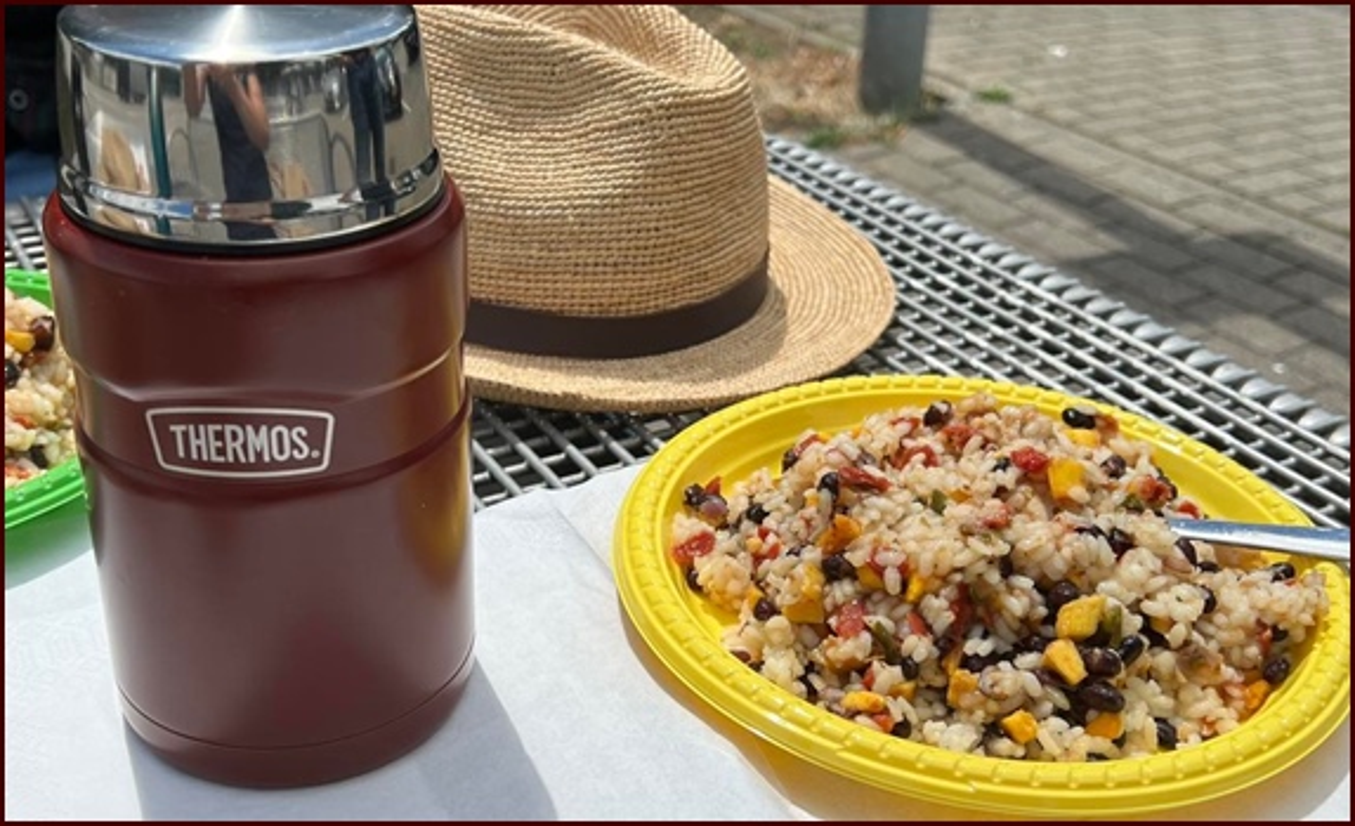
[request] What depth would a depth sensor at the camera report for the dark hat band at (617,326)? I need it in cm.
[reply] Approx. 84.3 centimeters
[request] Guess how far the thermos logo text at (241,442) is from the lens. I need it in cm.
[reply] Approx. 54.1 centimeters
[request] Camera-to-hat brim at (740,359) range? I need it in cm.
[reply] Approx. 85.3 centimeters
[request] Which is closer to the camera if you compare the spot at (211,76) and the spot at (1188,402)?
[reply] The spot at (211,76)
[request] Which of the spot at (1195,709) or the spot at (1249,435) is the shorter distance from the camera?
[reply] The spot at (1195,709)
